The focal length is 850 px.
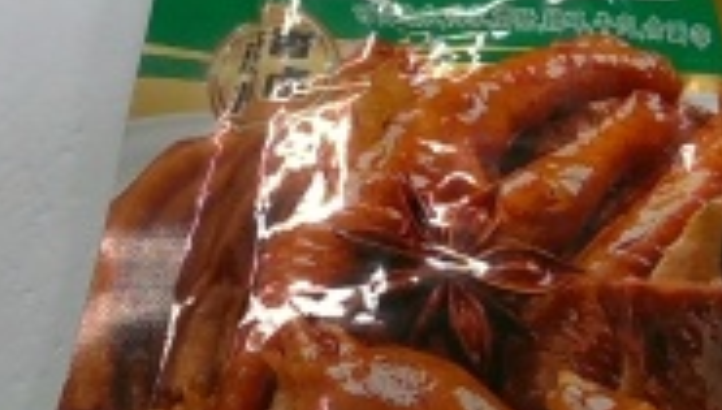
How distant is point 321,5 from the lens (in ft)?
0.492

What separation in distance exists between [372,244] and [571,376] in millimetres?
33

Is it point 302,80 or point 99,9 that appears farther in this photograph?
point 99,9

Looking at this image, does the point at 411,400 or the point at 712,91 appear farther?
the point at 712,91

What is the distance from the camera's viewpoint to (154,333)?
0.126m

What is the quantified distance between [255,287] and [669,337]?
58 mm

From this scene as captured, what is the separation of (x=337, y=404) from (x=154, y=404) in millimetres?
26

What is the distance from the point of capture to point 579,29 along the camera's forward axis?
15.0 cm

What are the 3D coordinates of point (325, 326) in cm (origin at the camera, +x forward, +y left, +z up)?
(12.4, 0.6, -1.7)

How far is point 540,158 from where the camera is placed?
5.46 inches

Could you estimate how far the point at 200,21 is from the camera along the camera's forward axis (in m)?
0.149

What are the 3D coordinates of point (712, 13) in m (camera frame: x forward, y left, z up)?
(0.154, -0.061, 0.034)

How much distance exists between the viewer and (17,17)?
17.1 centimetres

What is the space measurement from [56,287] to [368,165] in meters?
0.057

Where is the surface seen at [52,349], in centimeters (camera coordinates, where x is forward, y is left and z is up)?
(13.6, 5.1, -2.4)

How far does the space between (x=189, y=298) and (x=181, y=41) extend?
4.9cm

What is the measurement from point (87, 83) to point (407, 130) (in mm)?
67

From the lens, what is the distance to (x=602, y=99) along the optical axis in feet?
0.472

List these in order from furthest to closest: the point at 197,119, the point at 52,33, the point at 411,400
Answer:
the point at 52,33
the point at 197,119
the point at 411,400

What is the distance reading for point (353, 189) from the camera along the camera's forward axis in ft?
0.439

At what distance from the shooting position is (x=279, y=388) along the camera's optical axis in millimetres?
121

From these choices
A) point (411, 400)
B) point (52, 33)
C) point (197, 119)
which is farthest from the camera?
point (52, 33)
